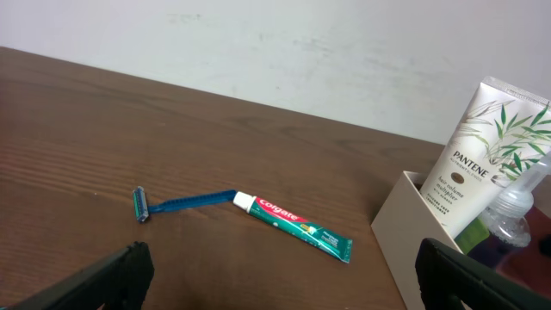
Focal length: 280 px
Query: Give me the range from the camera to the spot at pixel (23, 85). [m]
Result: 0.458 meters.
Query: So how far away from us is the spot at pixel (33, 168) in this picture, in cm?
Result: 31.7 centimeters.
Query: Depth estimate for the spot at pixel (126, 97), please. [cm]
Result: 50.1 centimeters.
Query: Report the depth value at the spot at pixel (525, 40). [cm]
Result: 53.8 centimeters.
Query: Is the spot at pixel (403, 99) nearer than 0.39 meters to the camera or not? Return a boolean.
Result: False
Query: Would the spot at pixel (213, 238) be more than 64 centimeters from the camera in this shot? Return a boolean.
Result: False
